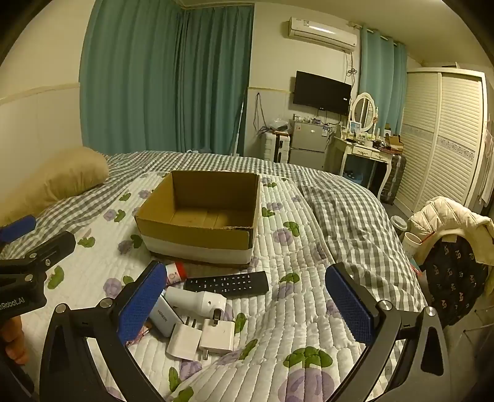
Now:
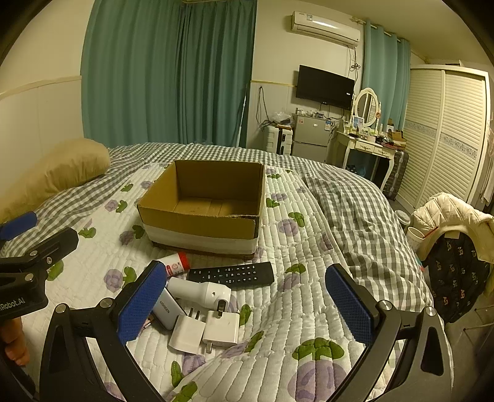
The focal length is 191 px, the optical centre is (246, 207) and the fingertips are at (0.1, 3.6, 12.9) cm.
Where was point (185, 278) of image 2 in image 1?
[182, 287]
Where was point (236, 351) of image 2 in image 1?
[231, 358]
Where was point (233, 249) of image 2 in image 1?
[229, 259]
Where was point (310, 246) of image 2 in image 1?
[304, 256]
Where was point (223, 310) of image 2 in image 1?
[218, 319]
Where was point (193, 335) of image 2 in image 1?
[190, 342]
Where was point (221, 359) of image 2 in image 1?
[217, 366]
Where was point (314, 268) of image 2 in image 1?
[307, 278]
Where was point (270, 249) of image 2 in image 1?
[265, 259]
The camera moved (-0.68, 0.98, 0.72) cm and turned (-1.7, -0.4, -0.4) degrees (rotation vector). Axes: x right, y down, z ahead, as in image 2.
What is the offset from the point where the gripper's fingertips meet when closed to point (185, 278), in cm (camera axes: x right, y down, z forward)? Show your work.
Same point in image 1: (182, 287)
Lens distortion: too large to triangulate
Depth ≈ 31.7 cm
Right of the camera ≈ -11.1 cm
Down from the camera ≈ 12.8 cm
Offset = (right, down, depth) - fingertips = (-11.1, 12.8, 31.7) - (0.1, 3.6, 12.9) = (-11.2, 9.2, 18.8) cm
Between the fingers? no
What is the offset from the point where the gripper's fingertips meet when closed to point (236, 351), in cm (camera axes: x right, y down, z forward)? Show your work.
Same point in image 1: (231, 358)
Lens distortion: too large to triangulate
Depth ≈ 18.8 cm
Right of the camera ≈ -1.3 cm
Down from the camera ≈ 17.8 cm
Offset = (right, down, depth) - fingertips = (-1.3, 17.8, 18.8) - (0.1, 3.6, 12.9) = (-1.4, 14.2, 5.9) cm
Between the fingers? no
